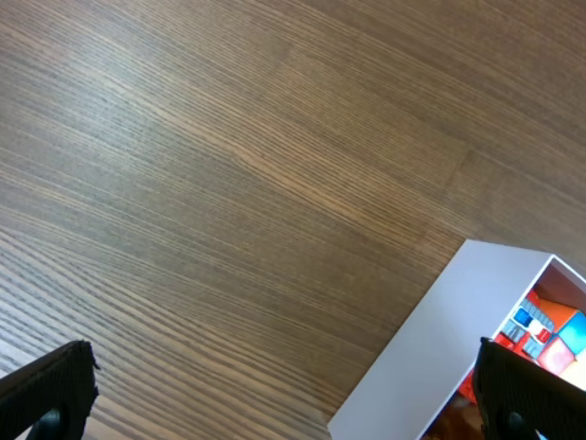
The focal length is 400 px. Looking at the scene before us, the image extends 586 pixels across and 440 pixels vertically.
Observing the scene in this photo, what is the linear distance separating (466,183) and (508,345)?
0.421ft

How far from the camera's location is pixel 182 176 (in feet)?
0.96

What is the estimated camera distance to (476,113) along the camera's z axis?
1.061ft

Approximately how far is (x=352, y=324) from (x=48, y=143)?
26.5 centimetres

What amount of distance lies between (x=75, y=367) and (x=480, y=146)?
326 millimetres

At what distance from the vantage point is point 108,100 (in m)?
0.28

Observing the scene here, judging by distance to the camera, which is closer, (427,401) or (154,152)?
(427,401)

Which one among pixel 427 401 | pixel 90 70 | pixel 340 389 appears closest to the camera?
pixel 427 401

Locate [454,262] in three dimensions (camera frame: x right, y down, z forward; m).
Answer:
(0.128, 0.034, 0.317)

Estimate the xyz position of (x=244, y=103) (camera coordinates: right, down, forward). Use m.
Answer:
(-0.036, -0.088, 0.298)

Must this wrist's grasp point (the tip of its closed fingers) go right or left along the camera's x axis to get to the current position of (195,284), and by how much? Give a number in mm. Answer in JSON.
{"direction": "left", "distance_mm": 71}

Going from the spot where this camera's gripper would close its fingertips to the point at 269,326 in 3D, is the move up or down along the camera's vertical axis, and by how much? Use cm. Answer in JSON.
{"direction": "down", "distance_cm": 4.9}

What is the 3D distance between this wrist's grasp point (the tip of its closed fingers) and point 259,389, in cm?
23.6

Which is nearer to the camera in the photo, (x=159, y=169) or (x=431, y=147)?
(x=159, y=169)

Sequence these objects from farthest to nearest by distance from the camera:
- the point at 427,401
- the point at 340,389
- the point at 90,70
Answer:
the point at 340,389 > the point at 90,70 > the point at 427,401

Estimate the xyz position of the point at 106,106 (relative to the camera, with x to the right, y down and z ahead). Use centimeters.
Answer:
(-13.5, -8.2, 28.4)

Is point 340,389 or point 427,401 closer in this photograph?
point 427,401

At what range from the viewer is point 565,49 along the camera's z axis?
33.2 cm

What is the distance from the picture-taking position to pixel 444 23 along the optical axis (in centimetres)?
31.7

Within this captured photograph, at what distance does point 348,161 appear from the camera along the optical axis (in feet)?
1.02

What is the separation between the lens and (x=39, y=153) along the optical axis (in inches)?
10.99

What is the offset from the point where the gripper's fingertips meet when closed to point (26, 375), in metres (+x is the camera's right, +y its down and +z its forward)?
(-0.047, -0.005, -0.023)

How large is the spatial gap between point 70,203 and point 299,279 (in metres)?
0.18

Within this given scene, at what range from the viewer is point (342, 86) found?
0.31 meters

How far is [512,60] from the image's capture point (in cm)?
32.6

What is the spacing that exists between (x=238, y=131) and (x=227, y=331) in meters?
0.15

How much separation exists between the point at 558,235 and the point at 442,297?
0.419 feet
